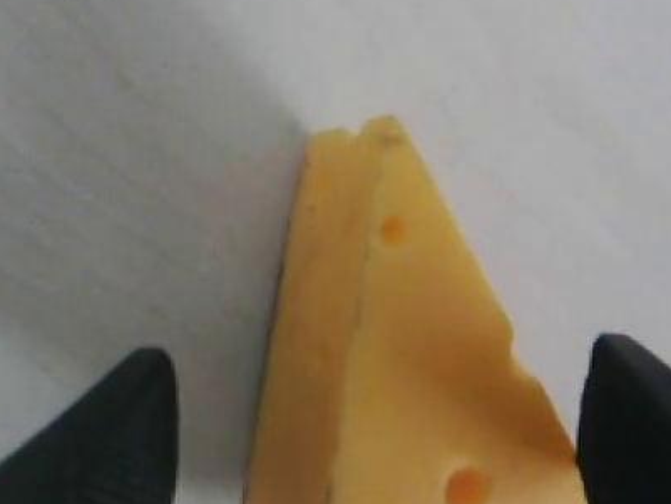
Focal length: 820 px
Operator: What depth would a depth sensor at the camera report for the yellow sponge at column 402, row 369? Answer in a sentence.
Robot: The camera is separated from the yellow sponge at column 402, row 369 by 0.111 m.
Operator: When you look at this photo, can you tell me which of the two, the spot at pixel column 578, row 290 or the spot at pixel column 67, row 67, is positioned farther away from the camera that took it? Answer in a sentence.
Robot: When the spot at pixel column 578, row 290 and the spot at pixel column 67, row 67 are compared by camera distance, the farther is the spot at pixel column 578, row 290.
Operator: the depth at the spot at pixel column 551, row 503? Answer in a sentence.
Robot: The spot at pixel column 551, row 503 is at a depth of 0.117 m.
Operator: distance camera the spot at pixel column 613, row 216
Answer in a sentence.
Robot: From the viewpoint of this photo, the spot at pixel column 613, row 216 is 0.164 m away.
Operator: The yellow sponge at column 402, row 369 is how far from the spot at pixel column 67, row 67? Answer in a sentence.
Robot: The spot at pixel column 67, row 67 and the yellow sponge at column 402, row 369 are 0.075 m apart.
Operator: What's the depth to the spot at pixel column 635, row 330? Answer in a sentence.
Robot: The camera is separated from the spot at pixel column 635, row 330 by 0.166 m.
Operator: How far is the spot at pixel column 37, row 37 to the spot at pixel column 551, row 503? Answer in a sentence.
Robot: A string stretched from the spot at pixel column 37, row 37 to the spot at pixel column 551, row 503 would measure 0.107 m.
